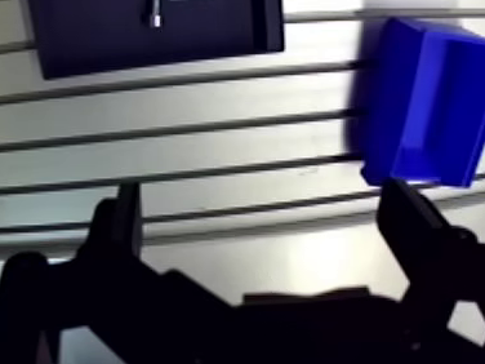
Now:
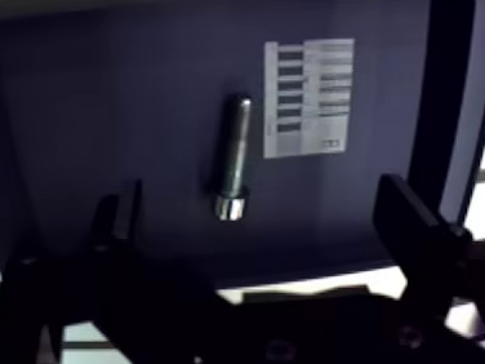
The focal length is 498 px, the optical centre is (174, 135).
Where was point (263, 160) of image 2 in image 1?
[170, 1]
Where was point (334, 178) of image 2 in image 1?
[208, 11]
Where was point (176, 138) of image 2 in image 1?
out of view
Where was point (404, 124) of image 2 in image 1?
out of view
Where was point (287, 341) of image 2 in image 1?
on the gripper
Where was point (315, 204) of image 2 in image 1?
[201, 26]
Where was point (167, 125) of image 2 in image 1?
out of view
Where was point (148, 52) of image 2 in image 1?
out of view
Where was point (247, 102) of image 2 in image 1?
out of view
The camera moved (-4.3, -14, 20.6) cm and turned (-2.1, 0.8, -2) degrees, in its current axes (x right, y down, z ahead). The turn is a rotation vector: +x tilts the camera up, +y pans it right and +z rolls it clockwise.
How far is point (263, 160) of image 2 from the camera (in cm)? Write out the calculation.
Match in image 1: (170, 1)
Lens distortion: small
With the camera's turn undone = (170, 1) rotated by (2.1, -0.8, 2) degrees = (168, -19)
Shift in y = -19 − 160 = -179 px
Pixels from centre = -19 − 135 = -154 px
Depth = (focal length × move down − pixels from centre × move ahead) / shift = (498 × (-14) − (-154) × 20.6) / (-179) = (-6972 − (-3172.4)) / (-179) = -3799.6 / (-179) = 21.2 cm
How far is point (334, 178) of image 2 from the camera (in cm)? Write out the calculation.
Match in image 1: (208, 11)
Lens distortion: too large to triangulate
Depth by eye ≈ 21.0 cm
